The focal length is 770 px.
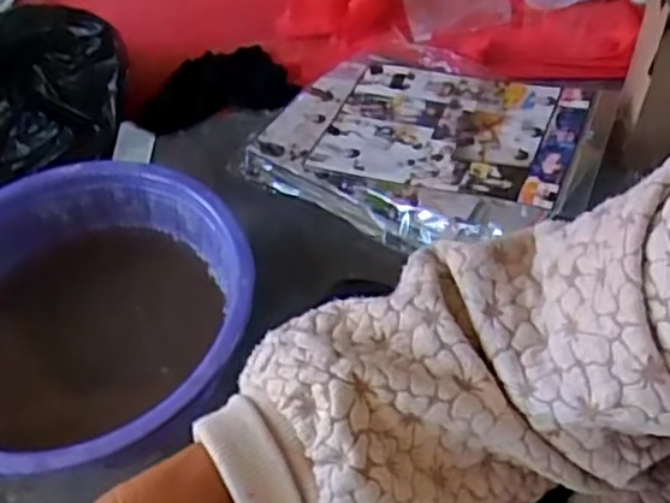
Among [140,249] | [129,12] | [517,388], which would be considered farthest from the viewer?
[129,12]

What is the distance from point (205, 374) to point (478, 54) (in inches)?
20.63

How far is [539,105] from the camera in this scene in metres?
0.786

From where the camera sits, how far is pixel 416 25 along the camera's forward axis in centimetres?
92.8

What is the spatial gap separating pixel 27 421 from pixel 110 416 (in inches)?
3.55

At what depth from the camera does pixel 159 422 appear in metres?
0.552

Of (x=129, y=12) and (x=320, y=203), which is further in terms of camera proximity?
(x=129, y=12)

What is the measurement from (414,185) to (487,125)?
0.366ft

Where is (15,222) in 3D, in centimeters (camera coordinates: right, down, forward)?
(-29.8, -2.8, 71.5)

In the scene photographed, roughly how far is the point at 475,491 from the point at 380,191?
0.447 m

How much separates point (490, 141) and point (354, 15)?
0.275m

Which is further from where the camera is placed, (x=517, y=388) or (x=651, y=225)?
(x=517, y=388)

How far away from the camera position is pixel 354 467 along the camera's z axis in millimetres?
278

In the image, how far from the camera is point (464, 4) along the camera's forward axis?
3.099 feet

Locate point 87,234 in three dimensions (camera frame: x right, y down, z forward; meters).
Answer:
(-0.238, -0.018, 0.737)

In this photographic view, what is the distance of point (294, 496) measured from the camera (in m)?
0.288

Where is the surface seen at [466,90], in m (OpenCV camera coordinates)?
(0.140, -0.172, 0.812)

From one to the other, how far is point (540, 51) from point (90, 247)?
560 mm

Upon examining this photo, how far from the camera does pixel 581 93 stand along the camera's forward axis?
785 mm

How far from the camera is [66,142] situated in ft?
2.663

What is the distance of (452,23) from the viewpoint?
3.044 ft

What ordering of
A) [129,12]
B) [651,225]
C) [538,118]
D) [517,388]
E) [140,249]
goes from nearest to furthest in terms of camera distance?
1. [651,225]
2. [517,388]
3. [140,249]
4. [538,118]
5. [129,12]

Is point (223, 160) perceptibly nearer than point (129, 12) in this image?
Yes
